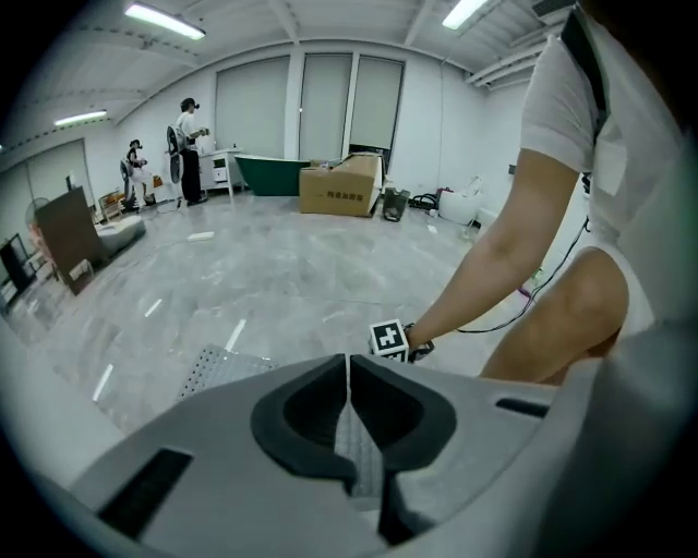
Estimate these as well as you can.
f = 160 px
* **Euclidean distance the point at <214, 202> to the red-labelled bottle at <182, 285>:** Not in this picture.
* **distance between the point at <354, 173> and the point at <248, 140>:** 267 cm.
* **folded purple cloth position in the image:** Not in the image.
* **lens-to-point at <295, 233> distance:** 125 cm.
